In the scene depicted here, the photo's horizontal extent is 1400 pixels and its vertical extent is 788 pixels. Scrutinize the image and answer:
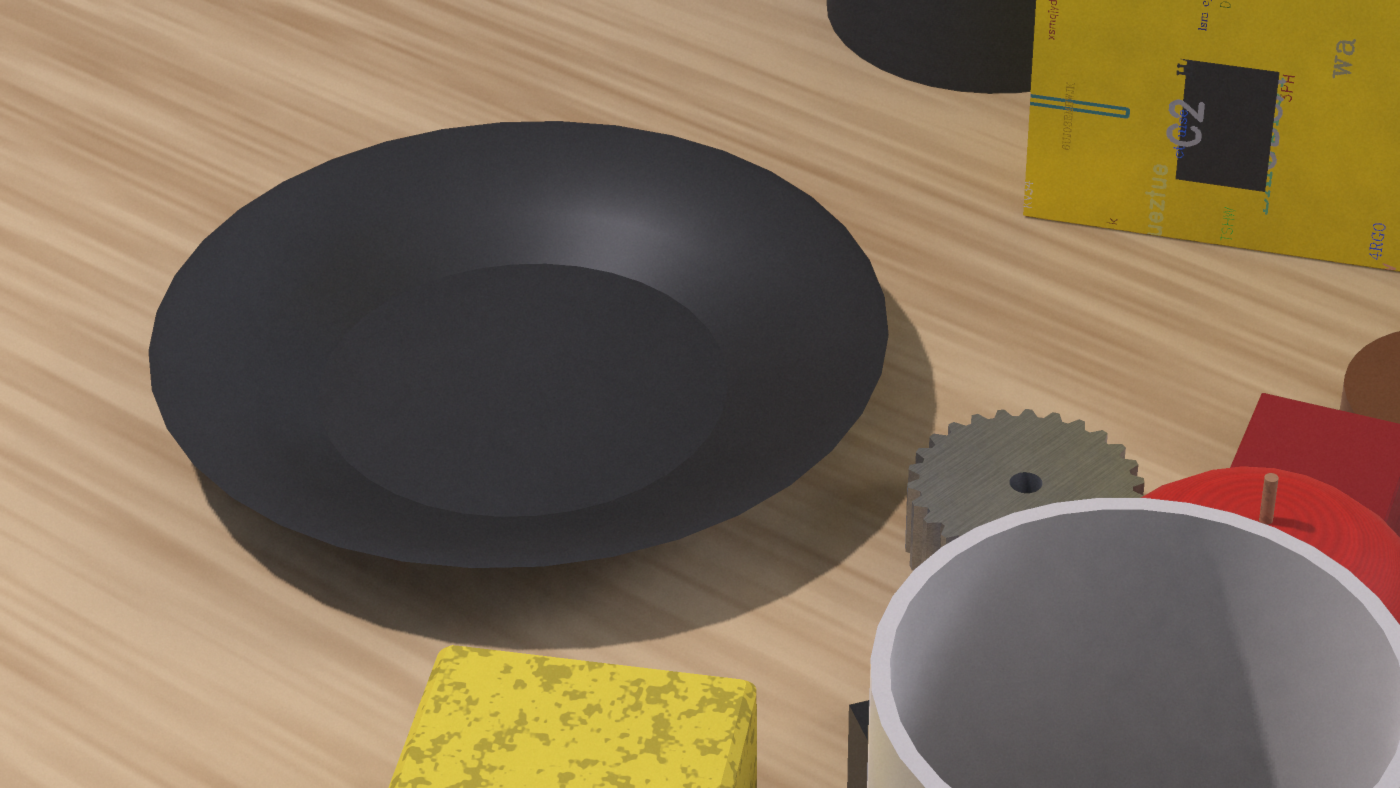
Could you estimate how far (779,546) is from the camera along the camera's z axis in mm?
657

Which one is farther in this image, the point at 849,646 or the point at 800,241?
the point at 800,241

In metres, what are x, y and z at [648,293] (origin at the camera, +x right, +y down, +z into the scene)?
(-0.012, -0.024, 0.723)

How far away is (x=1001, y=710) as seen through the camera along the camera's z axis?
524 mm

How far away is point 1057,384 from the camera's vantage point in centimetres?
69.9

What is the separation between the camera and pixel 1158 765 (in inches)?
21.09

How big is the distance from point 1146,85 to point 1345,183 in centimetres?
5.2

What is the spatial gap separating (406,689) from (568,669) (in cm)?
6.1

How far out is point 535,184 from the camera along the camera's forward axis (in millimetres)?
742

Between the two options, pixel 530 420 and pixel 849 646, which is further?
pixel 530 420

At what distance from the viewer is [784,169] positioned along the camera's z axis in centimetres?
77.0

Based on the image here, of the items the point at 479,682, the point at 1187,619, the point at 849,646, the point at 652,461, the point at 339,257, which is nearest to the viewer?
the point at 1187,619

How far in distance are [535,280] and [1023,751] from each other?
235 millimetres

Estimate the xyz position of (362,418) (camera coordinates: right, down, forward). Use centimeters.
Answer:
(-7.6, 0.6, 68.7)

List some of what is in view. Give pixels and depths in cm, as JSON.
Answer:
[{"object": "plate", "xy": [518, 344], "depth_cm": 70.8}]

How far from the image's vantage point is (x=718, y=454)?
67.0cm

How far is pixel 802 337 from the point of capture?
69.4 centimetres

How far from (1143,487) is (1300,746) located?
0.453ft
